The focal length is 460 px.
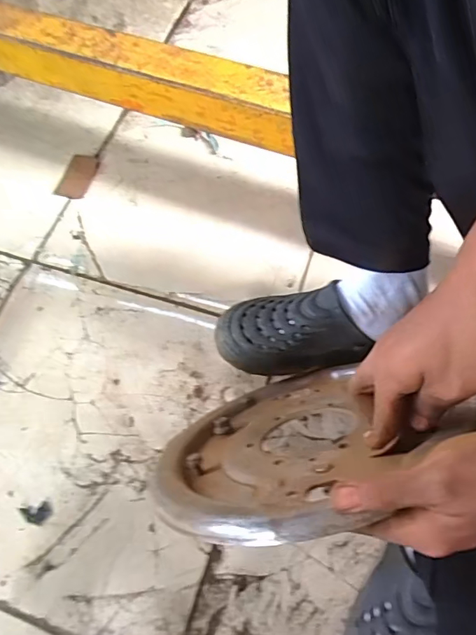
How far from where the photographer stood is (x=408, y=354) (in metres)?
0.296

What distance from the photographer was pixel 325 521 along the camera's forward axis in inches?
11.32

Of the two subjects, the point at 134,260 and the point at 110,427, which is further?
the point at 134,260

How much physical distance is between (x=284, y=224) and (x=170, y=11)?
55.2 cm

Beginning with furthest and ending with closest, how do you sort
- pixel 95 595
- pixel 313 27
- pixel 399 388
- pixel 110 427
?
pixel 110 427, pixel 95 595, pixel 313 27, pixel 399 388

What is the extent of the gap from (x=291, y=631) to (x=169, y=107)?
25.67 inches

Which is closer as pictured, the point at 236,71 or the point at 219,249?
the point at 236,71

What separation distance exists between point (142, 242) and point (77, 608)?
47.0 cm

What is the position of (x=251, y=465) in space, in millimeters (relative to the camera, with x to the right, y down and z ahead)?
(11, 130, 408)

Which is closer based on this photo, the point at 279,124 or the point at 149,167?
the point at 279,124

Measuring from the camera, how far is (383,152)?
0.432 m

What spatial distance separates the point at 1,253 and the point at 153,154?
286mm

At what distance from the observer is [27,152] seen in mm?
764

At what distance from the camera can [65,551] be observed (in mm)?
512

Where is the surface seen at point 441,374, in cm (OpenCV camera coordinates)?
(12.3, 3.5, 28.1)

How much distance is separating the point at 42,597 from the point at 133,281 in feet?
1.294

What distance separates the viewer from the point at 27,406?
1.918 feet

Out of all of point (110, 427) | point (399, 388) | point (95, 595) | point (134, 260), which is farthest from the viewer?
point (134, 260)

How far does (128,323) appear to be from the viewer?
2.087 feet

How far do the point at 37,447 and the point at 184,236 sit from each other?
1.157 ft

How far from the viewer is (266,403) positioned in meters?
0.543

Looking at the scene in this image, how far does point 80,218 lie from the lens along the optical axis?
70.9 cm

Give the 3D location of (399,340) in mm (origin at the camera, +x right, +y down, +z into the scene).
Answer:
(107, 15, 307)
